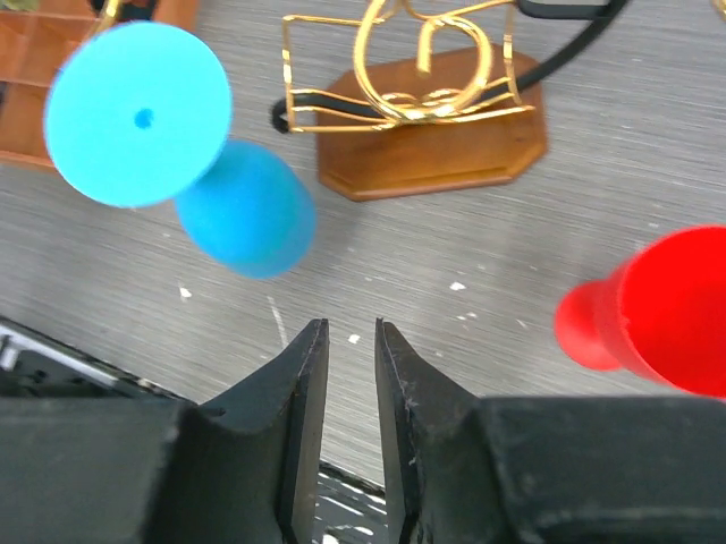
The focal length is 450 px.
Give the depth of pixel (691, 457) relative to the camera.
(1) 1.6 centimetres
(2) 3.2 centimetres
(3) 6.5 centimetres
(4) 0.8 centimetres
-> (2) 3.2 centimetres
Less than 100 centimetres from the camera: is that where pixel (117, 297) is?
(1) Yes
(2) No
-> (1) Yes
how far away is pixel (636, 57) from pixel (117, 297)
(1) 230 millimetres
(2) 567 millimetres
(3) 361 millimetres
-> (2) 567 millimetres
